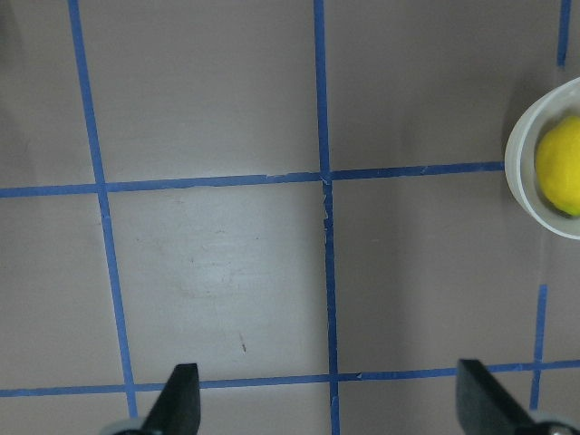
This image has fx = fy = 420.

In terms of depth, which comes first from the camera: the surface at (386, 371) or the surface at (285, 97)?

the surface at (285, 97)

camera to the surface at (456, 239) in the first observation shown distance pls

463mm

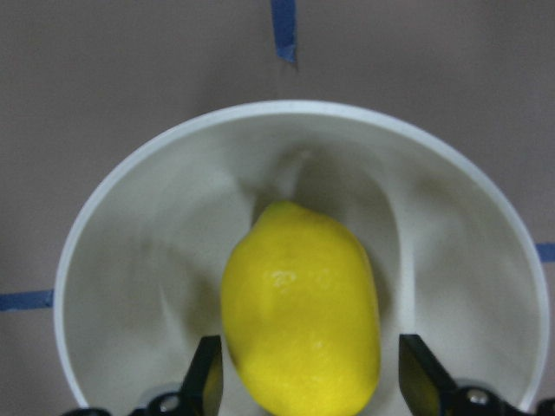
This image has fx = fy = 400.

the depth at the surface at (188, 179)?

147mm

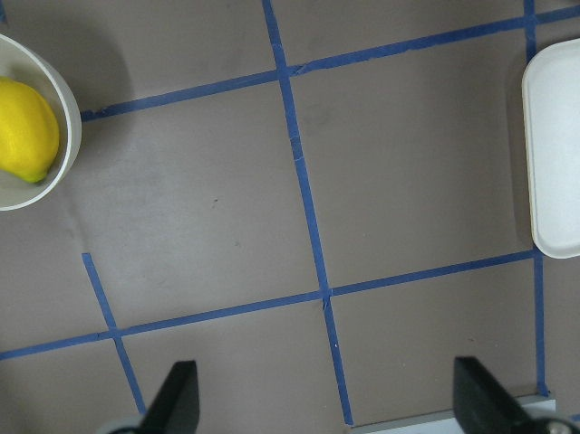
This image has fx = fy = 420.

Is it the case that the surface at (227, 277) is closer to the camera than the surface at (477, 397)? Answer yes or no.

no

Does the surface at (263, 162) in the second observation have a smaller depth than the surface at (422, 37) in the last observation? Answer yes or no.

yes

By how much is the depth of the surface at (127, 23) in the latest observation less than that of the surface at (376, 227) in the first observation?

69mm

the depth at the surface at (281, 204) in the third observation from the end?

454mm

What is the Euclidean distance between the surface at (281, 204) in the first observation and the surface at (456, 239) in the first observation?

197mm

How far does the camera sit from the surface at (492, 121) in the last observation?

422mm

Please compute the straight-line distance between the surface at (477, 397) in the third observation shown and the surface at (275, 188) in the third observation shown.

332mm

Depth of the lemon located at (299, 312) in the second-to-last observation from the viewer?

135mm

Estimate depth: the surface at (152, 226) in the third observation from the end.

458mm

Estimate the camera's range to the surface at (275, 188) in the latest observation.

439mm

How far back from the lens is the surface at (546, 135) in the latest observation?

424mm

